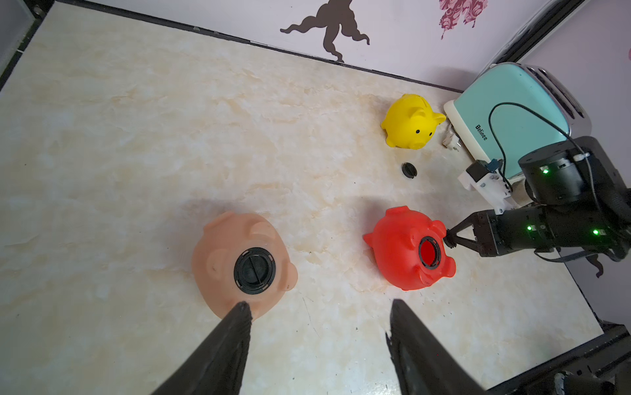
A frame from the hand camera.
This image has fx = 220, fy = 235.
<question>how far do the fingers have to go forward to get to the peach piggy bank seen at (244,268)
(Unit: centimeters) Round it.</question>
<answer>11 centimetres</answer>
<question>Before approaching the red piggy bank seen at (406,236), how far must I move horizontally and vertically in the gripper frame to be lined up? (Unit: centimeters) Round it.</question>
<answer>13 centimetres to the right and 11 centimetres down</answer>
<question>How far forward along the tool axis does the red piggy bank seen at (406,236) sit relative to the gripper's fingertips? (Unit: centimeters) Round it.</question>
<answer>19 centimetres</answer>
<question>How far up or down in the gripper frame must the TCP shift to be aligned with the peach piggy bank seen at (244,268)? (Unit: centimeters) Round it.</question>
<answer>9 centimetres down</answer>
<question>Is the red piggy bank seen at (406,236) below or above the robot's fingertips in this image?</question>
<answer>Above</answer>
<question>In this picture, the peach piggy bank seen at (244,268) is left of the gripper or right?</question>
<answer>Left</answer>
